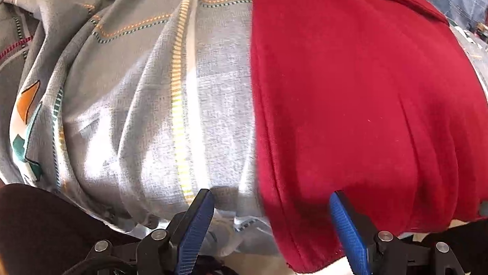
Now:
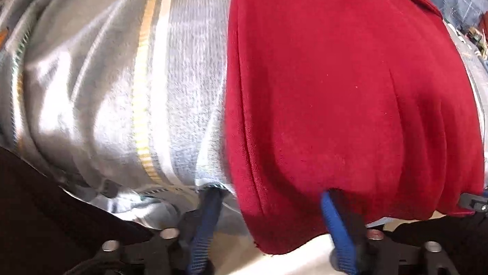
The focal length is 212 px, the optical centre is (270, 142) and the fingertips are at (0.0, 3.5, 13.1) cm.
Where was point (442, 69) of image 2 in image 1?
[452, 77]
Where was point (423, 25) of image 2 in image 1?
[431, 38]
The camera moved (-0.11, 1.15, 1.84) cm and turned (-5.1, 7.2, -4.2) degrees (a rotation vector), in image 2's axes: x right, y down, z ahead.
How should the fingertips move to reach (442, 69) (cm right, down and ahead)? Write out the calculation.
In image 1: (452, 77)
Lens distortion: too large to triangulate
Depth ~ 13.6 cm
Right of the camera ~ 15.6 cm
Down from the camera ~ -6.7 cm
From the fingertips = (right, down, depth) - fingertips = (15.6, -6.7, 13.6) - (0.0, 3.5, 13.1) = (15.6, -10.2, 0.5) cm
Would closing now pinch that exact spot? no
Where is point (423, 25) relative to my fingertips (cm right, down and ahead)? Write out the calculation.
In image 1: (431, 38)
Lens distortion: too large to triangulate
Depth ~ 17.8 cm
Right of the camera ~ 18.8 cm
Down from the camera ~ -14.3 cm
From the fingertips = (right, down, depth) - fingertips = (18.8, -14.3, 17.8) - (0.0, 3.5, 13.1) = (18.8, -17.8, 4.7) cm
Would closing now pinch that exact spot? no
